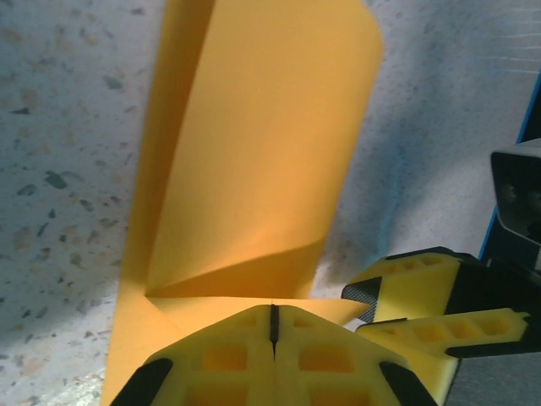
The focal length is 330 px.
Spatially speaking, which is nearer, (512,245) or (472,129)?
(472,129)

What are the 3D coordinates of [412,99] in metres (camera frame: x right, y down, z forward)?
(0.084, -0.061, 0.195)

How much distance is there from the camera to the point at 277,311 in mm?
84

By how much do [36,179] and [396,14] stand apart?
0.534ft

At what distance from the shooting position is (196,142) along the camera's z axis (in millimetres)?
99

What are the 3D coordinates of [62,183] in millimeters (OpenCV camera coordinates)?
(-49, -5, 77)

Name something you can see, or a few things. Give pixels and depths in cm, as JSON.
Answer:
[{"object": "paper", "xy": [253, 153], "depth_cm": 11.7}]

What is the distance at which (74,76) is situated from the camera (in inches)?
2.85

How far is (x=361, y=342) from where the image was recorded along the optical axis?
6.9cm

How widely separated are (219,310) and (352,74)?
0.376ft

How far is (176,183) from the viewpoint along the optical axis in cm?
9.9

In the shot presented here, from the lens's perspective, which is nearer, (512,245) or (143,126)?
(143,126)

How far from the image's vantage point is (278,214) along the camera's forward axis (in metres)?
0.14

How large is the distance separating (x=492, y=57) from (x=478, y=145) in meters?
0.09

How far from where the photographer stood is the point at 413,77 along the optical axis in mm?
187

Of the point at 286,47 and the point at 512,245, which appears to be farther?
the point at 512,245

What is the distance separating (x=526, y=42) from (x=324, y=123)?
0.35 meters

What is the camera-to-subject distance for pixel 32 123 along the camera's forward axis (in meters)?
0.07
